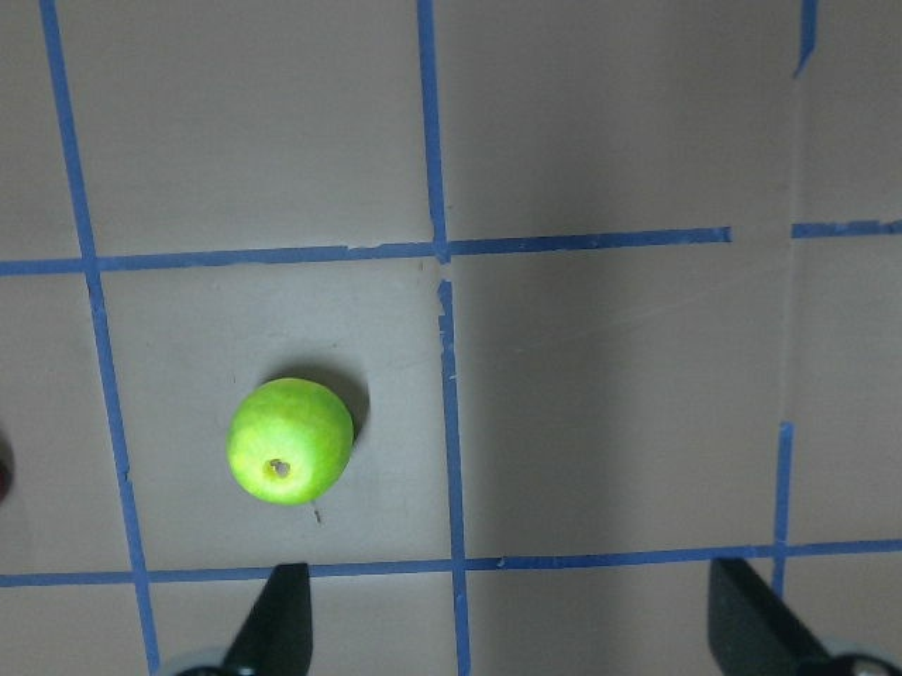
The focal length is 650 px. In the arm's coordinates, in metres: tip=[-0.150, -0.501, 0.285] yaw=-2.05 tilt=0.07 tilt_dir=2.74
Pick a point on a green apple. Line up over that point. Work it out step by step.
Green apple: pixel (289, 442)
Going straight down, the gripper lands at: (473, 345)
Offset right in the image ≈ -0.115 m
Offset up in the image ≈ -0.046 m
Image right, in the arm's axes = (cos(yaw), sin(yaw)) = (cos(-2.05), sin(-2.05)) = (-0.461, -0.887)
Image up, in the arm's axes = (-sin(yaw), cos(yaw)) = (0.887, -0.461)
Move = offset right · image right + offset up · image up = -0.115 · (-0.461, -0.887) + (-0.046) · (0.887, -0.461) = (0.012, 0.123) m
New position = tip + move = (-0.150, -0.501) + (0.012, 0.123) = (-0.138, -0.378) m
Length of the move = √(0.012² + 0.123²) = 0.124 m
Lined up already (within 0.02 m)? 0.124 ≥ 0.02, so no
